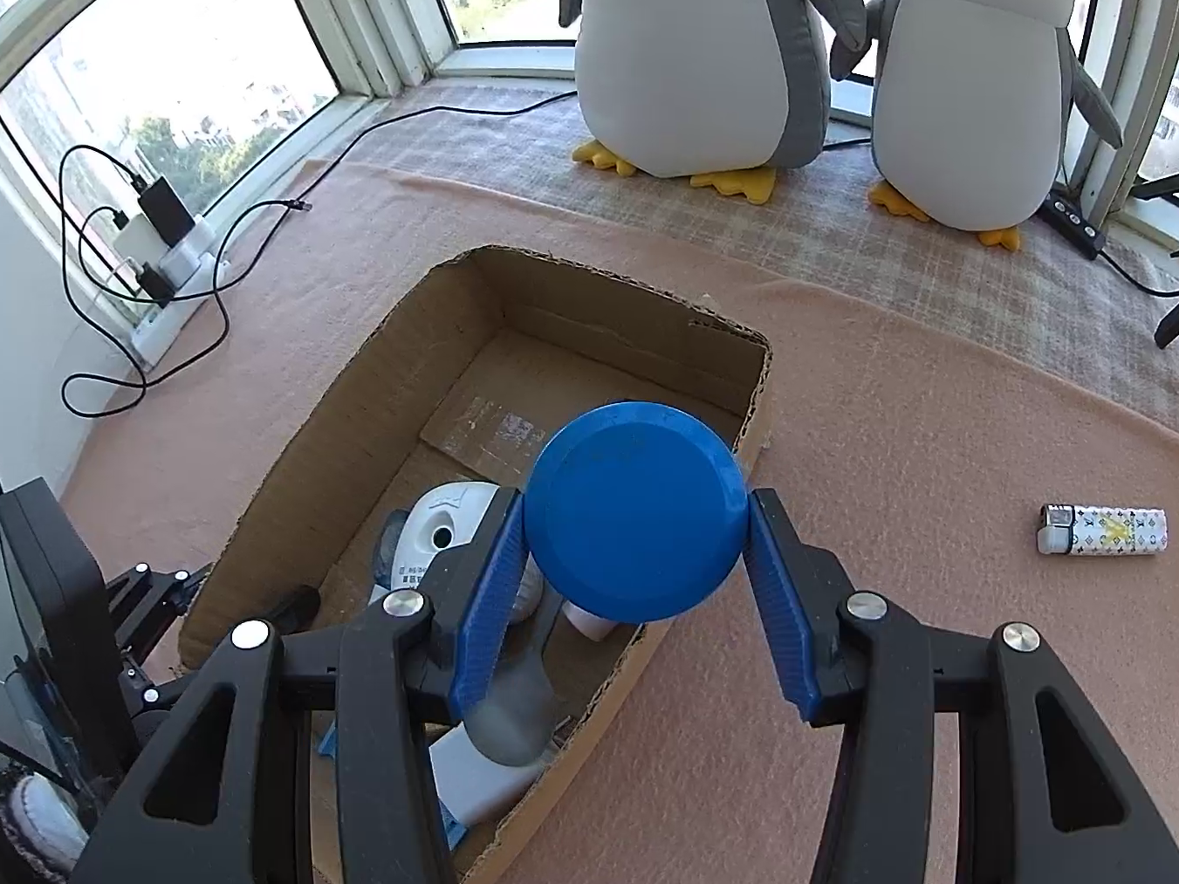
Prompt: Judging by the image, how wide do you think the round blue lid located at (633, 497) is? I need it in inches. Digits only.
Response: 1.9

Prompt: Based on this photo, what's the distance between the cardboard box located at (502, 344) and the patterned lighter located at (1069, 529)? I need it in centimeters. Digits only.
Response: 30.1

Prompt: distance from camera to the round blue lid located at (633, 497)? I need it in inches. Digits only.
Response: 4.4

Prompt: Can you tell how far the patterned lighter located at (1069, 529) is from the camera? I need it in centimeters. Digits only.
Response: 17.1

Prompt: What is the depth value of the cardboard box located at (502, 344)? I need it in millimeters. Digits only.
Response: 289

